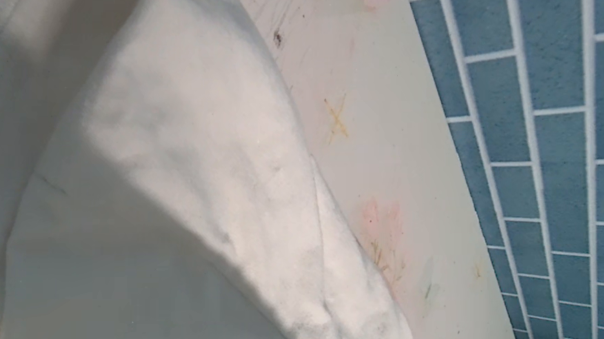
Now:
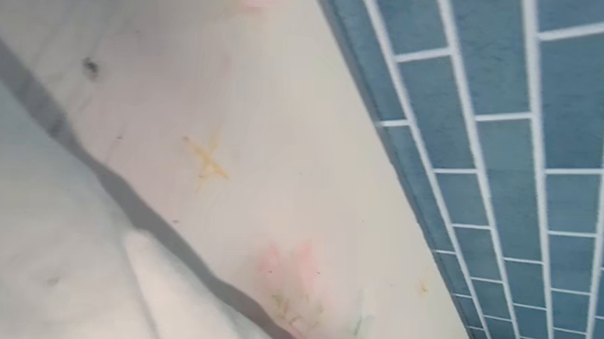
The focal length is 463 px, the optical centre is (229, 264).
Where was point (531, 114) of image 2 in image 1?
[585, 108]
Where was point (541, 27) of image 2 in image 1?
[597, 30]
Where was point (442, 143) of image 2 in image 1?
[500, 137]
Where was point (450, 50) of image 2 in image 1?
[515, 51]
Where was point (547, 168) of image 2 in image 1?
[598, 159]
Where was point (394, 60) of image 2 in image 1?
[464, 62]
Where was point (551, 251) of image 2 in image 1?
[599, 243]
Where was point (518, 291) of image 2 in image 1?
[564, 286]
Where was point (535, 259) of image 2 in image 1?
[582, 251]
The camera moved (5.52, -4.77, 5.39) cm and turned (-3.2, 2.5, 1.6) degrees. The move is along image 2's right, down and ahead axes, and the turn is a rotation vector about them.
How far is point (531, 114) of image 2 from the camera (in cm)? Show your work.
Match in image 1: (585, 108)
Lens distortion: small, but non-square pixels can throw off triangulation
Depth ≈ 31.2 cm
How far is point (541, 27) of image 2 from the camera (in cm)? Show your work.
Match in image 1: (597, 30)
Lens distortion: small, but non-square pixels can throw off triangulation
Depth ≈ 25.7 cm
